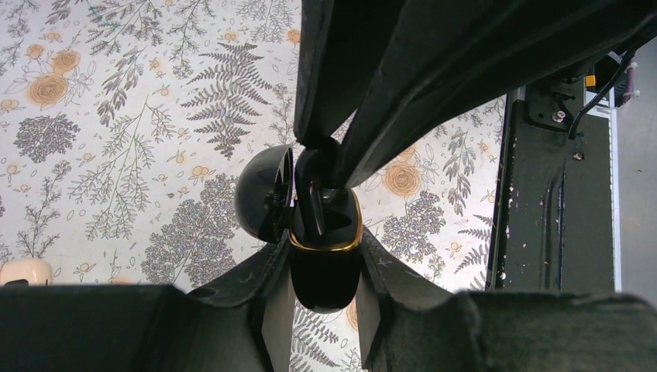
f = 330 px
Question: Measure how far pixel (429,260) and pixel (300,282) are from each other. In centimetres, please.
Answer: 27.5

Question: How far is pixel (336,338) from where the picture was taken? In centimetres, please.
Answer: 31.6

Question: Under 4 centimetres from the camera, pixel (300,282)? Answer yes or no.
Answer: No

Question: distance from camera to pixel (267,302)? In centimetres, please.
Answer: 7.5

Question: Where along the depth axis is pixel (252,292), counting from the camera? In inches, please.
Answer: 2.9

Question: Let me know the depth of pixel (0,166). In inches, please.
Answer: 13.4

